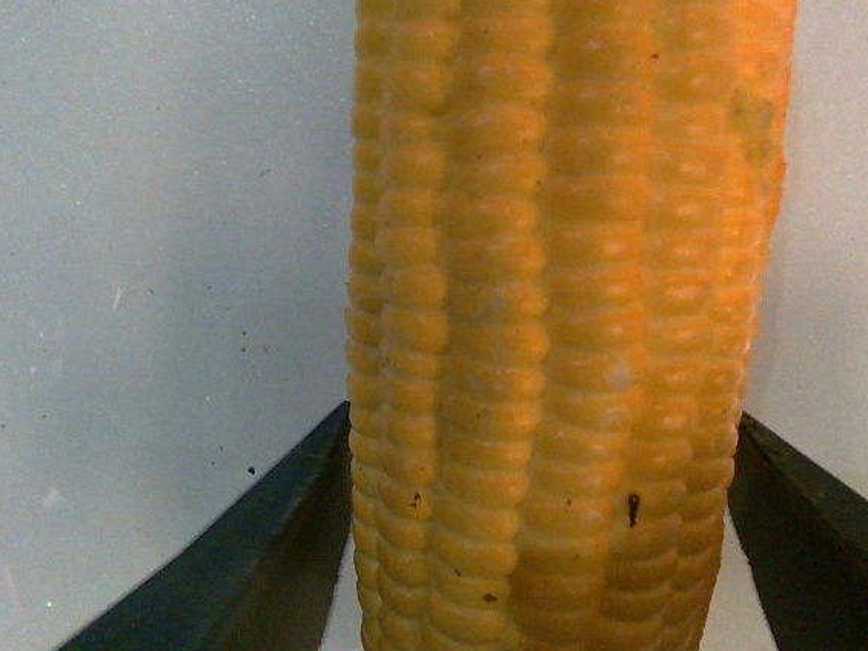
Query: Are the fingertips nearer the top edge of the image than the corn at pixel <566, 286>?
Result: no
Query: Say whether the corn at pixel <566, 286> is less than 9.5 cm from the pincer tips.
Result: yes
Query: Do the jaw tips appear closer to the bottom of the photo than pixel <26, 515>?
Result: no
